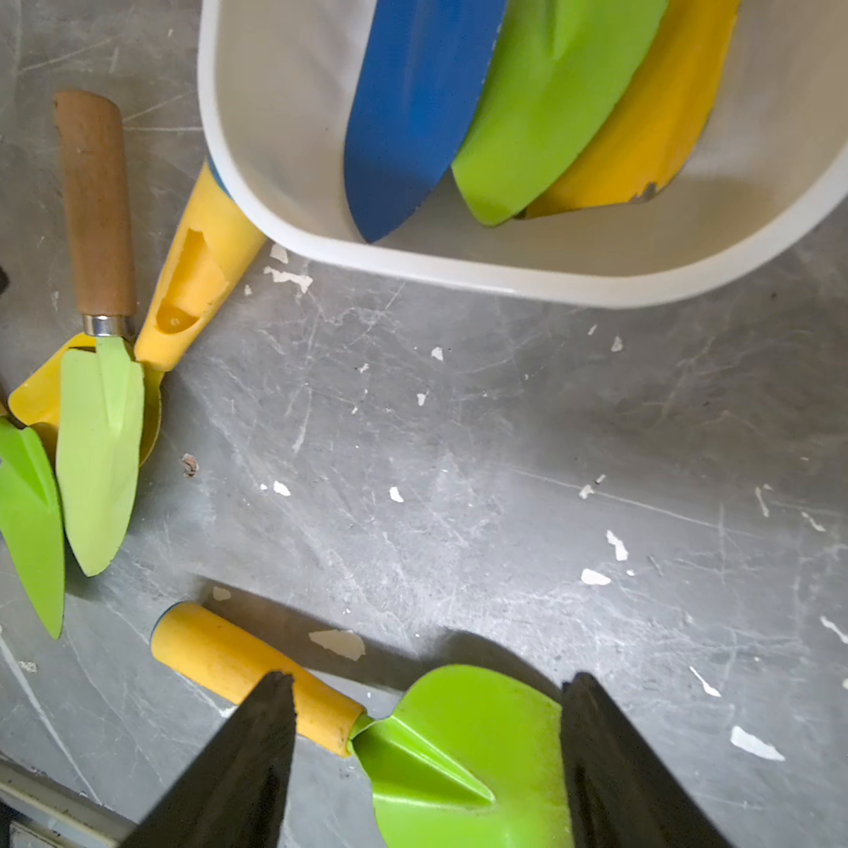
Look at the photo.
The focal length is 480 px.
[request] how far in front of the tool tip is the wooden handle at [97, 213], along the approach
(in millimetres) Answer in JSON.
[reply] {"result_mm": 148}
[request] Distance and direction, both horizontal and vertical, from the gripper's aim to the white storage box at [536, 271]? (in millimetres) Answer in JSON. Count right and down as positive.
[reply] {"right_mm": 27, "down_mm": -69}
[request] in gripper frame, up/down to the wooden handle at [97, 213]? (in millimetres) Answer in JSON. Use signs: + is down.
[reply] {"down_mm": -73}
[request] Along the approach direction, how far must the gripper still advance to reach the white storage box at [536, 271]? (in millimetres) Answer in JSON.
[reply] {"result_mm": 49}
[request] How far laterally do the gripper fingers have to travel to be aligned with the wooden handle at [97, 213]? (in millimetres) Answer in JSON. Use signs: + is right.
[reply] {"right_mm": -131}
